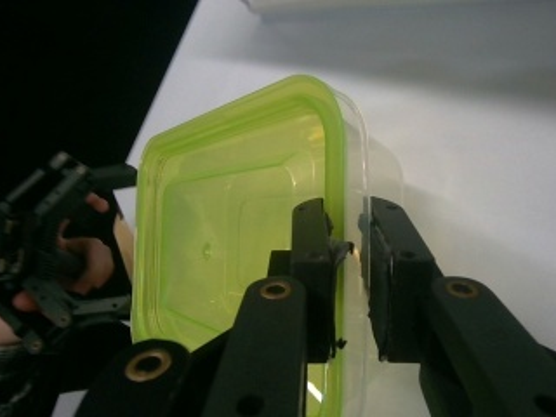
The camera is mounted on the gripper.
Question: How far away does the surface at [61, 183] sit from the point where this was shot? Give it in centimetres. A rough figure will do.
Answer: 30

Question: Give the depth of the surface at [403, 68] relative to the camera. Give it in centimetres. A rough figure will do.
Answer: 18

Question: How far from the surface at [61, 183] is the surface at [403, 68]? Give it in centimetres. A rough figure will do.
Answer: 26

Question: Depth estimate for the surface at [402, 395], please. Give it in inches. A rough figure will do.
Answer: 5

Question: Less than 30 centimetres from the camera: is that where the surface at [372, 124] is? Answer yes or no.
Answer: yes

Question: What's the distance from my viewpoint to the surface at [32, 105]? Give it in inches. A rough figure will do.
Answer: 23

